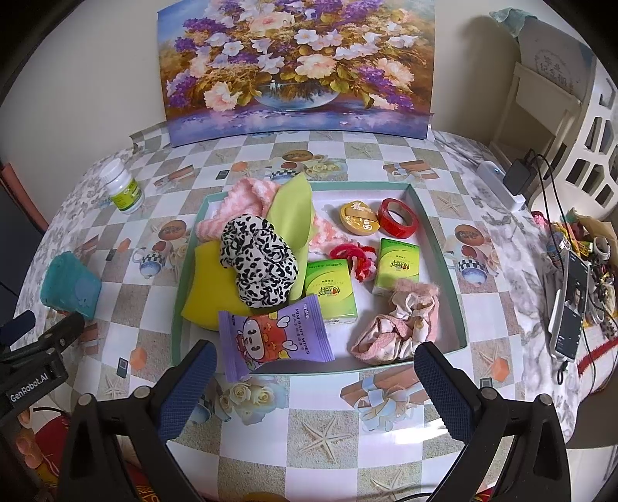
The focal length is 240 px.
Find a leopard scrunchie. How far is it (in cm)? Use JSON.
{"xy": [257, 261], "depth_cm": 19.6}
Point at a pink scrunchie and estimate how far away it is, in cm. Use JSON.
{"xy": [398, 324], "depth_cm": 20.6}
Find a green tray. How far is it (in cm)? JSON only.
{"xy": [435, 247], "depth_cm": 25.4}
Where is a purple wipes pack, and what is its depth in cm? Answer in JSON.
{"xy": [270, 340], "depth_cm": 18.0}
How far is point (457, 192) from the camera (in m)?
0.337
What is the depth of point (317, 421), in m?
0.190
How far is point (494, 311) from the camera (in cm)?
23.4
